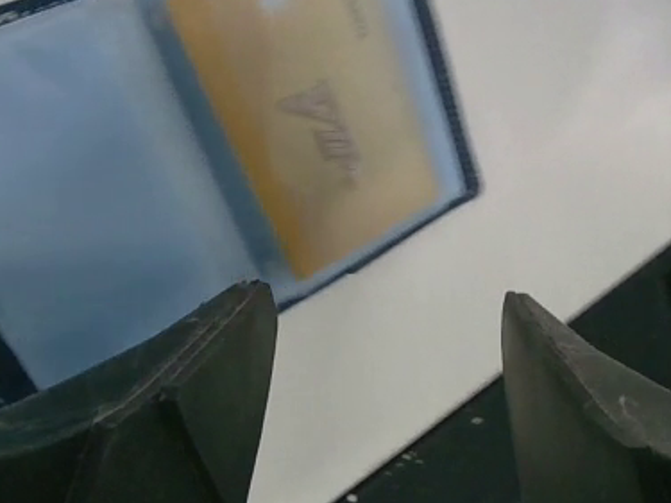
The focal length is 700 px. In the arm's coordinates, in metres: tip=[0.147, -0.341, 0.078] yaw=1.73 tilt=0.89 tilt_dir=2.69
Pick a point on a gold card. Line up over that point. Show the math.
Gold card: at (285, 33)
Going straight down, the gripper lands at: (272, 247)
Gap right in the picture ≈ 0.004 m
Gap up in the picture ≈ 0.058 m
Picture right, in the arm's axes = (cos(yaw), sin(yaw)) = (cos(1.73), sin(1.73)) = (-0.159, 0.987)
Picture up, in the arm's axes = (-sin(yaw), cos(yaw)) = (-0.987, -0.159)
Move = gap right · picture right + gap up · picture up = 0.004 · (-0.159, 0.987) + 0.058 · (-0.987, -0.159) = (-0.058, -0.005) m
Target = tip + move = (0.147, -0.341) + (-0.058, -0.005) = (0.089, -0.346) m
Length of the move = √((-0.058)² + (-0.005)²) = 0.058 m
Lined up before moving (within 0.02 m)? 0.058 ≥ 0.02, so no
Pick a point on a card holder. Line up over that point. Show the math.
Card holder: at (67, 163)
Going straight down, the gripper lands at: (272, 247)
Gap right in the picture ≈ -0.051 m
Gap up in the picture ≈ 0.027 m
Picture right, in the arm's axes = (cos(yaw), sin(yaw)) = (cos(1.73), sin(1.73)) = (-0.159, 0.987)
Picture up, in the arm's axes = (-sin(yaw), cos(yaw)) = (-0.987, -0.159)
Move = gap right · picture right + gap up · picture up = -0.051 · (-0.159, 0.987) + 0.027 · (-0.987, -0.159) = (-0.019, -0.055) m
Target = tip + move = (0.147, -0.341) + (-0.019, -0.055) = (0.128, -0.396) m
Length of the move = √((-0.019)² + (-0.055)²) = 0.058 m
Lined up before moving (within 0.02 m)? 0.058 ≥ 0.02, so no
